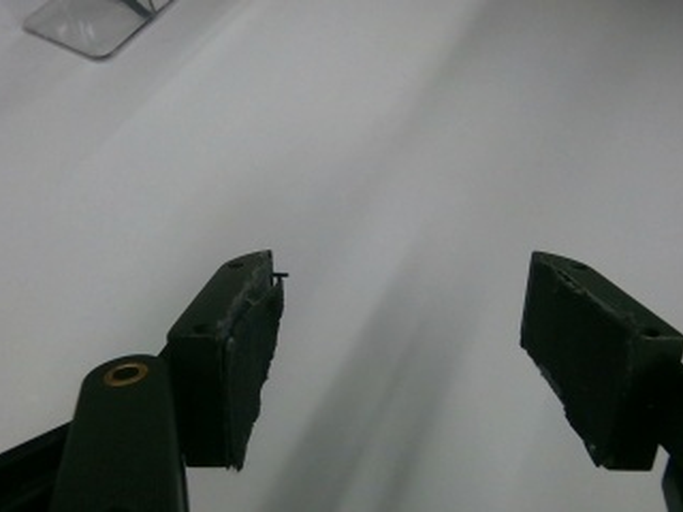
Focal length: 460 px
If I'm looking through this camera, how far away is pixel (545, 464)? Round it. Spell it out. six inches
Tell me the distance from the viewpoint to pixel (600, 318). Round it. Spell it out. three inches
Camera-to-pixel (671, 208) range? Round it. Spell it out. eight inches
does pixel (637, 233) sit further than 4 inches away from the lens yes
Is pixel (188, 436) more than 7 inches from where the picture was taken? no
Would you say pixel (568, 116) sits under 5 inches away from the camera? no
